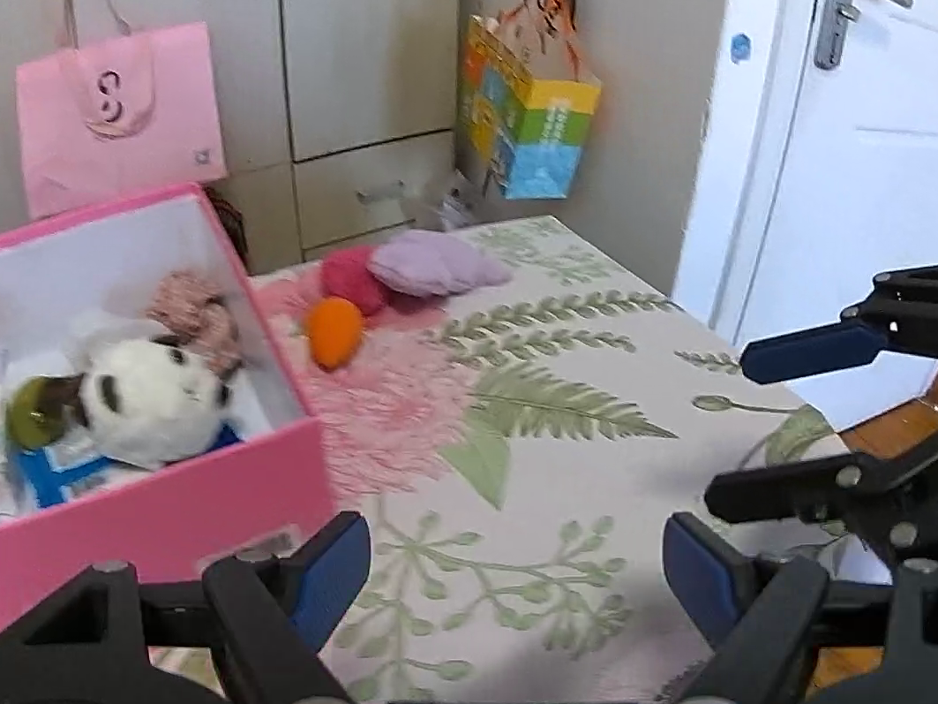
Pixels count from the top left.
A box must be placed so both the red plush ball and the white panda plush near 150,399 are to its right in the image. Which one should it sit just beside, the red plush ball or the white panda plush near 150,399? the white panda plush
To slide the white panda plush near 150,399 horizontally in the image until it touches the orange plush near 337,329, which way does the white panda plush near 150,399 move, left or right? right
